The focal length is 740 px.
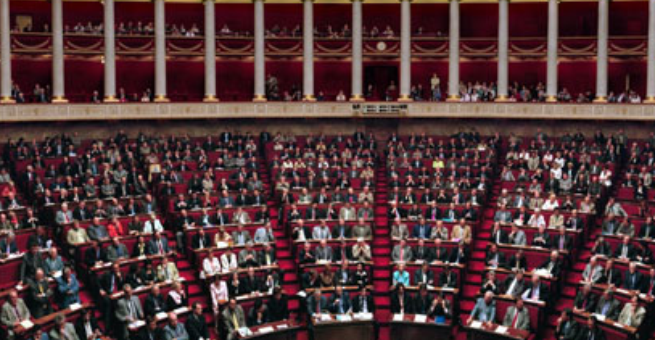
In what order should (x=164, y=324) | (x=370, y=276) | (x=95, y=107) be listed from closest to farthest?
1. (x=164, y=324)
2. (x=370, y=276)
3. (x=95, y=107)

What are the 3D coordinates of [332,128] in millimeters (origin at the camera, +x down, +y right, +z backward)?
(-1695, 216, -29834)

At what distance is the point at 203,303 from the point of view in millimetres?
17145

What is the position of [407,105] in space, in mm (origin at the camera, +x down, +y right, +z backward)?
(-2573, 3224, -29390)

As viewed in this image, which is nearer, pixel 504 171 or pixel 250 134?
pixel 504 171

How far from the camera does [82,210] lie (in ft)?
60.5

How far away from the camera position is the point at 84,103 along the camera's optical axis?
2816 centimetres

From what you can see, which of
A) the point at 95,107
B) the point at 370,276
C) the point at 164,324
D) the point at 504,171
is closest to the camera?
the point at 164,324

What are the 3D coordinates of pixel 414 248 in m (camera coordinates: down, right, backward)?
(1.91, 2.14, -18.25)

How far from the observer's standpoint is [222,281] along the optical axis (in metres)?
16.4

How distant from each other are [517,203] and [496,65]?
45.6ft

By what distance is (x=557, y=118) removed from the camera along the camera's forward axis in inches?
1085

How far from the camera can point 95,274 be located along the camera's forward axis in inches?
636

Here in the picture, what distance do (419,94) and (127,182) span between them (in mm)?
14280

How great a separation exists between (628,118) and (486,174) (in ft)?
26.1

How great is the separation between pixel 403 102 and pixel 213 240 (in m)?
13.3

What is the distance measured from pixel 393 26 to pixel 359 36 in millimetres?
4102

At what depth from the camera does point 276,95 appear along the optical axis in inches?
1214

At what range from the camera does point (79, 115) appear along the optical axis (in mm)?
27792

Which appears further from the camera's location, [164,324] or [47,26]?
[47,26]

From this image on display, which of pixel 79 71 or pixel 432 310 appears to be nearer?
pixel 432 310

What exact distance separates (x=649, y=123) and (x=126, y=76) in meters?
21.3

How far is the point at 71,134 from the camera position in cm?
2797
